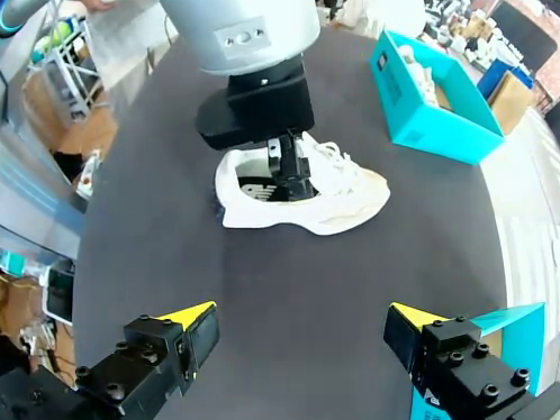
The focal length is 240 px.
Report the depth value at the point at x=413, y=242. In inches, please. 15.6 in.
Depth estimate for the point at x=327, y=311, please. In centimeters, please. 34.2 cm.
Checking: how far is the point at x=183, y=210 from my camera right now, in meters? 0.386 m.
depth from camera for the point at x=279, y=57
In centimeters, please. 12.6 cm.
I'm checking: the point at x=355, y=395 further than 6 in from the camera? Yep.
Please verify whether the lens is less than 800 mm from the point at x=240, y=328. Yep.
